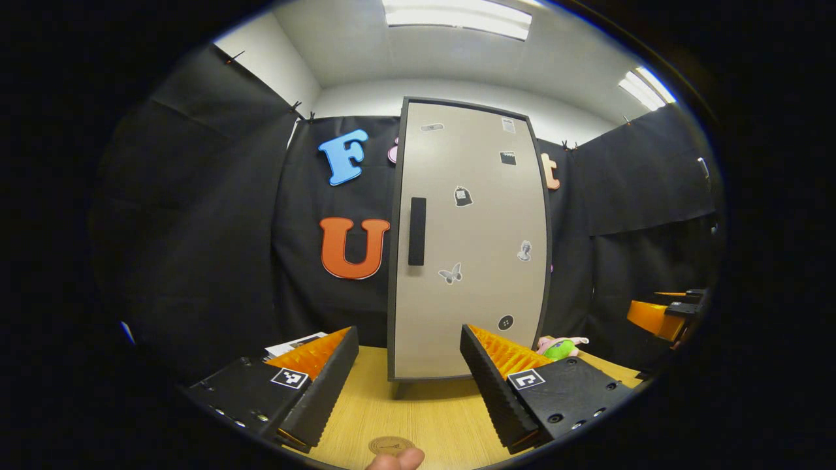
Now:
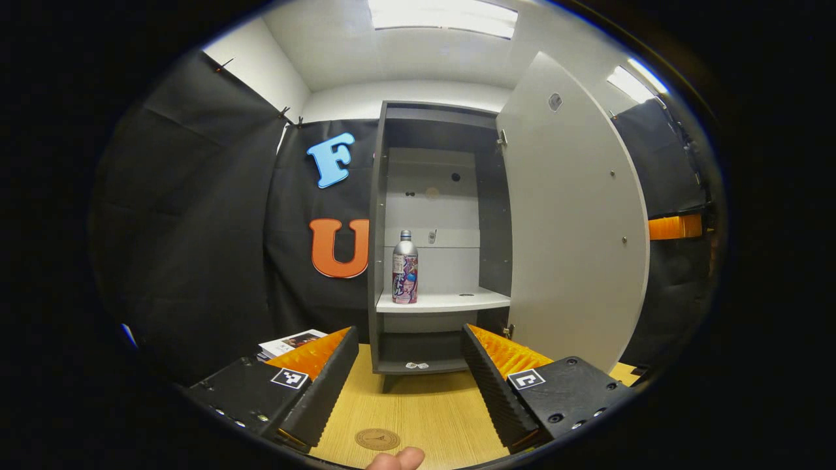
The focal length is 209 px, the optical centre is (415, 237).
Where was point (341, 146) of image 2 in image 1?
[354, 143]
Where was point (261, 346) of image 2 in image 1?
[268, 349]
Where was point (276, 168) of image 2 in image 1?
[286, 163]
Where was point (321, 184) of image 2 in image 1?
[333, 181]
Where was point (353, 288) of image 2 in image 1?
[364, 290]
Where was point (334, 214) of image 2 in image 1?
[346, 213]
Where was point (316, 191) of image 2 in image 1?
[327, 189]
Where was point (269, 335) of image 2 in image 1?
[276, 337]
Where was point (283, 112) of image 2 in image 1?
[295, 107]
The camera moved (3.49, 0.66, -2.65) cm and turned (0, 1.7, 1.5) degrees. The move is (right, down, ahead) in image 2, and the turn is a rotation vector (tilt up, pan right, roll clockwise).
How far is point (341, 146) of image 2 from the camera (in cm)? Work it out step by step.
In image 1: (354, 143)
Lens distortion: too large to triangulate
Depth ≈ 94.5 cm
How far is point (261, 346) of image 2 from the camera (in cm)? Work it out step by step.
In image 1: (268, 349)
Lens distortion: too large to triangulate
Depth ≈ 41.1 cm
